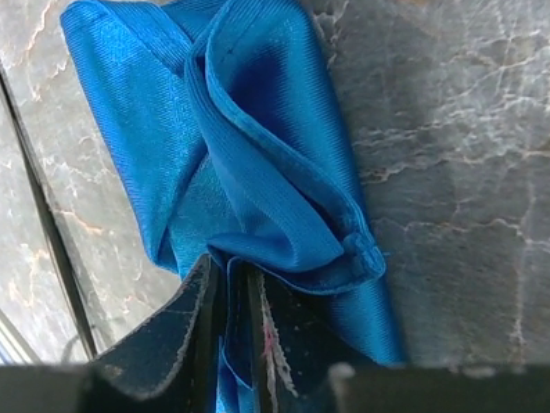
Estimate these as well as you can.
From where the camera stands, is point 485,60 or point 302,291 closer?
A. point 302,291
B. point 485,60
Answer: B
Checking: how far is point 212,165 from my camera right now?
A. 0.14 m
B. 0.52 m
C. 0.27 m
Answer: A
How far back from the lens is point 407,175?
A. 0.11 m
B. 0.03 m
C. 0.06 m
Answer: A
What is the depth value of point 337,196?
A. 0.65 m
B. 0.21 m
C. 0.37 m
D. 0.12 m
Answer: D
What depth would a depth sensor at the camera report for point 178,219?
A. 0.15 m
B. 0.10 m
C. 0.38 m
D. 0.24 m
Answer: A
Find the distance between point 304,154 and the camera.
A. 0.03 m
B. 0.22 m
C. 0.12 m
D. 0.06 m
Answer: C
